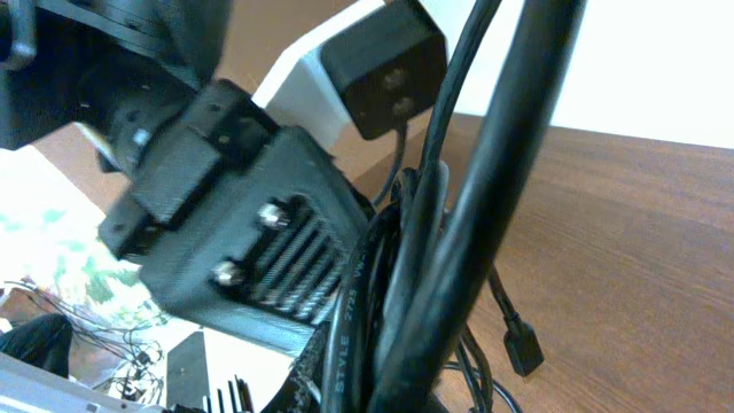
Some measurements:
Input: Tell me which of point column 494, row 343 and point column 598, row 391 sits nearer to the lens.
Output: Point column 598, row 391.
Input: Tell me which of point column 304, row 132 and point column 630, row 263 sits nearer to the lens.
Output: Point column 304, row 132.
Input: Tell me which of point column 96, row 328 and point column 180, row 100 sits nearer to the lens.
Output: Point column 180, row 100.
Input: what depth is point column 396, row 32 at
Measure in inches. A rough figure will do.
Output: 5 in.
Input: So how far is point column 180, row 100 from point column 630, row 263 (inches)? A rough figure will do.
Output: 20 in.
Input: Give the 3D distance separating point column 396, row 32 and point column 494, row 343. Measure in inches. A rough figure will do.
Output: 16 in.
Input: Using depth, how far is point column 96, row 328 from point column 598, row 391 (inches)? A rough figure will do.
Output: 110 in.
